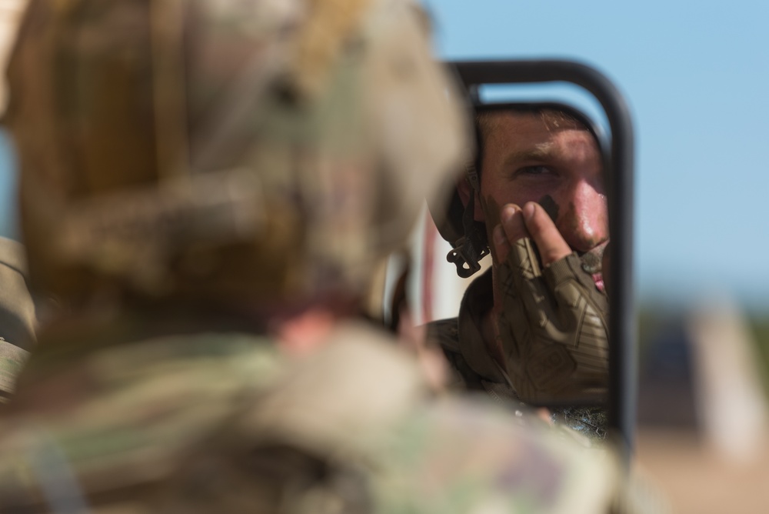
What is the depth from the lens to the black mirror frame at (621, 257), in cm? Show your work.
Edges: (454, 62), (629, 457)
Real size across the line of sight ≈ 42.2 cm
Apparent size = √((629 − 454)² + (457 − 62)²) = 432 px
Focal length ≈ 4330 px
Depth = focal length × real size ÷ apparent size = 4330 × 42.2 ÷ 432 = 423.0 cm
